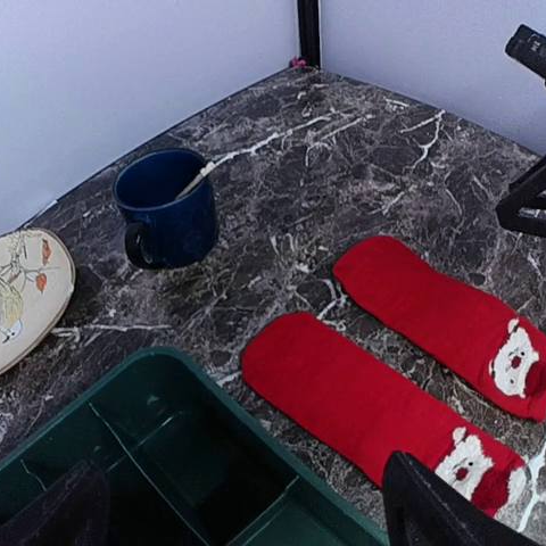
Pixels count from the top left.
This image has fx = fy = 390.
fingertips—the green compartment tray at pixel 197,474 distance?
A) 118 mm
B) 188 mm
B)
How far in front of the end effector tip, along its axis, is the dark blue mug?
A) 260 mm
B) 522 mm
C) 129 mm
A)
What advance is still needed to bring the fingertips level with the Santa sock at pixel 336,389?
A) 156 mm
B) 331 mm
A)
Lateral offset, tool tip to the Santa sock at pixel 336,389?
A) 71 mm right
B) 71 mm left
A)
